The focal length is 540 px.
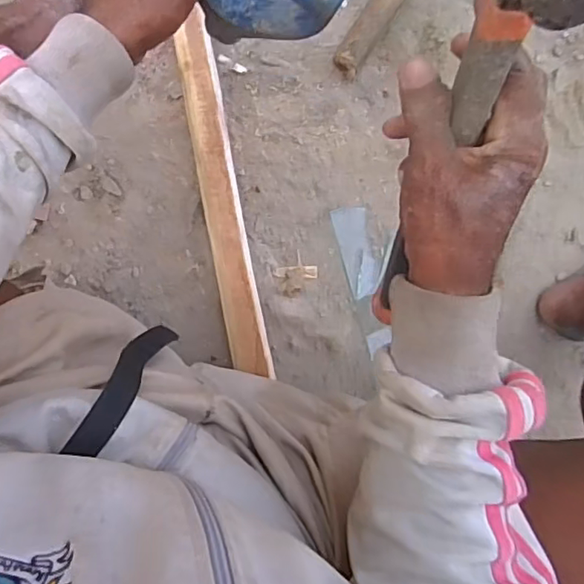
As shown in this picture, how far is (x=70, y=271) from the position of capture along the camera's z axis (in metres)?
0.648

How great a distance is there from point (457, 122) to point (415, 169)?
32 millimetres

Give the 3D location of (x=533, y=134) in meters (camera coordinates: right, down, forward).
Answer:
(0.120, -0.083, 0.298)

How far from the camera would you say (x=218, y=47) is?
0.668 m

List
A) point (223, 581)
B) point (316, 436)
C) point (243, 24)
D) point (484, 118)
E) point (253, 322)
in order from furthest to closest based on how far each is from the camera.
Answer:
point (253, 322) > point (316, 436) > point (243, 24) > point (484, 118) > point (223, 581)

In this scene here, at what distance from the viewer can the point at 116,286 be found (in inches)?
26.02

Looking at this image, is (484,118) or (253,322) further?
(253,322)

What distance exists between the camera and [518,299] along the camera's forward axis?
80.8 cm

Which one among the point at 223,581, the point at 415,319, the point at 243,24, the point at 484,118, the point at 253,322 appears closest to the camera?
the point at 223,581

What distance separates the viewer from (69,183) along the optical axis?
64.2 centimetres

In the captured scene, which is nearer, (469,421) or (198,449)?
(469,421)

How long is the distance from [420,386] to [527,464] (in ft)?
0.510

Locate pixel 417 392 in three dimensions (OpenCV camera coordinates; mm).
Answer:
(66, 54, 330)

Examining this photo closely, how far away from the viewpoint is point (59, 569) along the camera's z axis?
21.8 centimetres

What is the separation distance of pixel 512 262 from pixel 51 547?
0.709 metres

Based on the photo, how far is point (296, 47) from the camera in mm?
687

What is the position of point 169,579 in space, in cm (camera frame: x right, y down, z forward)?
(-4.7, 10.3, 20.5)

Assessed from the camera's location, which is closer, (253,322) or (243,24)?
(243,24)

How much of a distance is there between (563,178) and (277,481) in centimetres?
61.2

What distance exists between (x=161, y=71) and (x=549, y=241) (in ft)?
1.895

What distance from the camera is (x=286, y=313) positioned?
70.6 centimetres

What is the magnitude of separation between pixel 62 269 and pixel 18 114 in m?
0.409

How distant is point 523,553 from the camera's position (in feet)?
1.274
